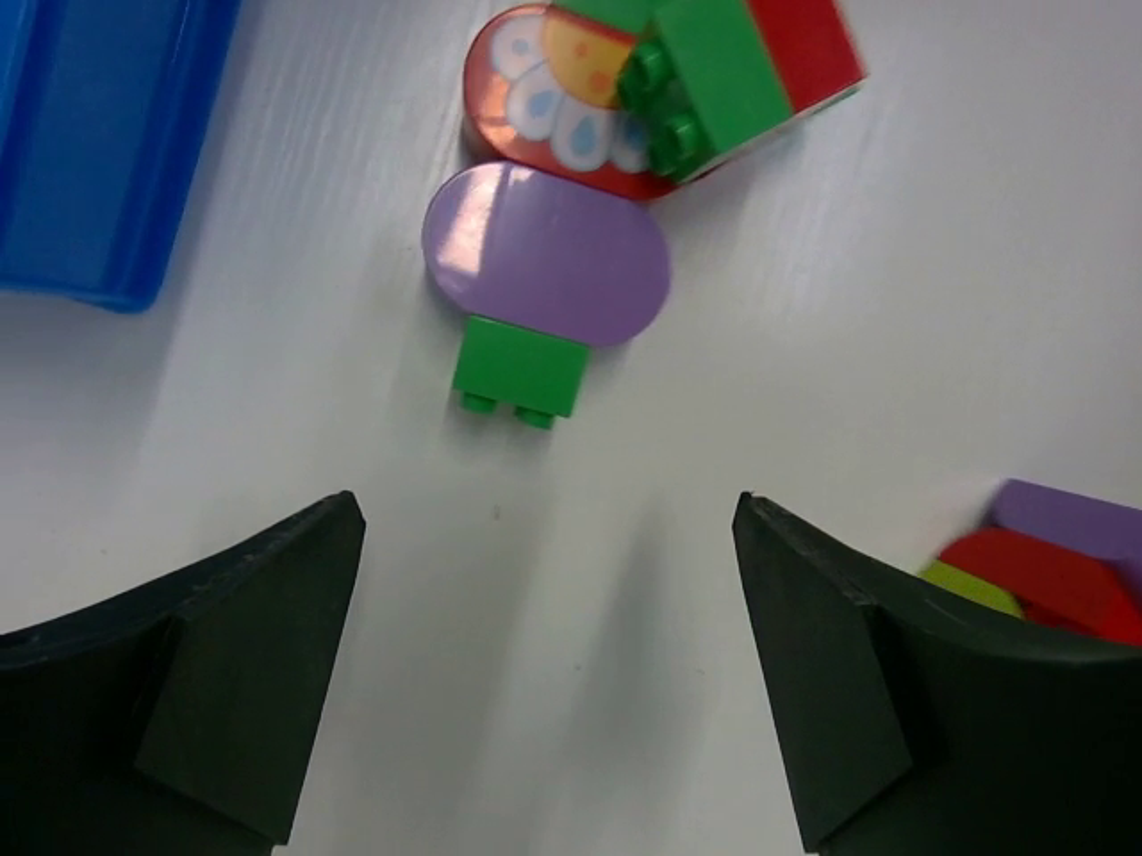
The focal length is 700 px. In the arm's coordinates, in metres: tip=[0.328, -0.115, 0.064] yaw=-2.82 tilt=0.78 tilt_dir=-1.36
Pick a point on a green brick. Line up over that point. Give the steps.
Green brick: pixel (518, 366)
Spot straight below the gripper: (533, 470)
Offset right in the image ≈ -0.004 m
Offset up in the image ≈ 0.032 m
Image right, in the arm's axes = (cos(yaw), sin(yaw)) = (cos(-2.82), sin(-2.82)) = (-0.949, -0.316)
Image up, in the arm's axes = (-sin(yaw), cos(yaw)) = (0.316, -0.949)
Move = offset right * image right + offset up * image up = -0.004 * (-0.949, -0.316) + 0.032 * (0.316, -0.949) = (0.014, -0.029) m
Target = tip + move = (0.328, -0.115) + (0.014, -0.029) = (0.342, -0.144) m
Distance to move = sqrt(0.014^2 + (-0.029)^2) = 0.032 m
Lined up before the move (within 0.02 m)? 0.032 >= 0.02, so no
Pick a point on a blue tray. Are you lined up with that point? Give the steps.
Blue tray: pixel (109, 81)
Spot straight below the gripper: (533, 470)
Offset right in the image ≈ -0.086 m
Offset up in the image ≈ 0.091 m
Image right, in the arm's axes = (cos(yaw), sin(yaw)) = (cos(-2.82), sin(-2.82)) = (-0.949, -0.316)
Image up, in the arm's axes = (-sin(yaw), cos(yaw)) = (0.316, -0.949)
Move = offset right * image right + offset up * image up = -0.086 * (-0.949, -0.316) + 0.091 * (0.316, -0.949) = (0.110, -0.059) m
Target = tip + move = (0.328, -0.115) + (0.110, -0.059) = (0.438, -0.174) m
Distance to move = sqrt(0.110^2 + (-0.059)^2) = 0.125 m
Lined up (within 0.02 m)? 0.125 >= 0.02, so no
